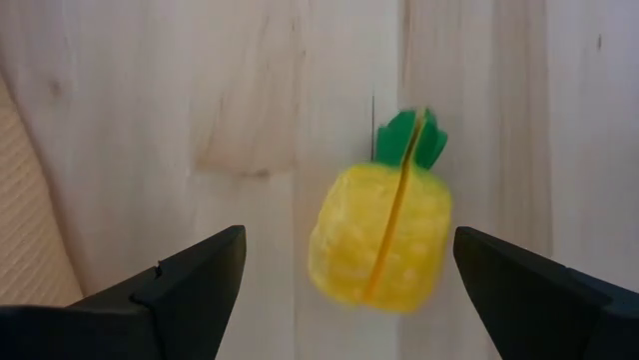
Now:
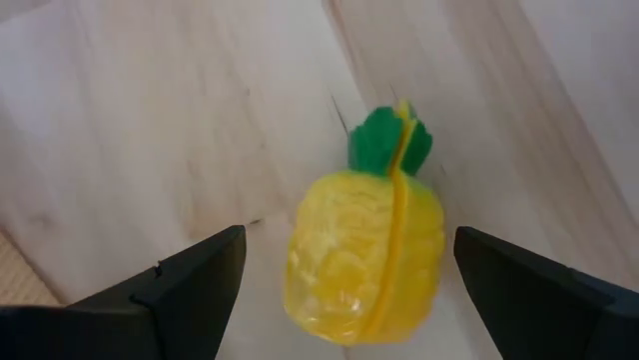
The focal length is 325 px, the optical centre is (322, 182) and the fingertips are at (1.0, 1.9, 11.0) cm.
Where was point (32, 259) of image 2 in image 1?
[30, 123]
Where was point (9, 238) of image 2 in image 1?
[10, 90]
